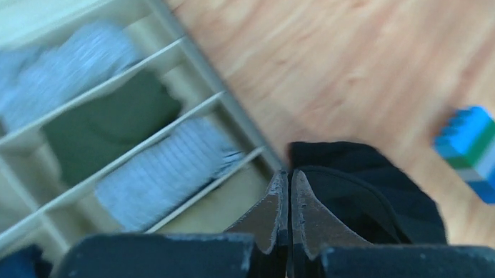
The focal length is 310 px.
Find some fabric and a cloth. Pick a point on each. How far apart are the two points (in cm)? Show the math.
Fabric: pixel (152, 184), depth ≈ 23.3 cm
Cloth: pixel (95, 131), depth ≈ 23.1 cm
Offset in the image plane ≈ 5.9 cm
Depth offset = 23.3 - 23.1 = 0.2 cm
Total distance = √(offset in the image plane² + depth offset²) = √(5.9² + 0.2²) = 5.9 cm
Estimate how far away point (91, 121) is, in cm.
23.3
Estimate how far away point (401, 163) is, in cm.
34.8
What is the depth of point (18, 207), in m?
0.256
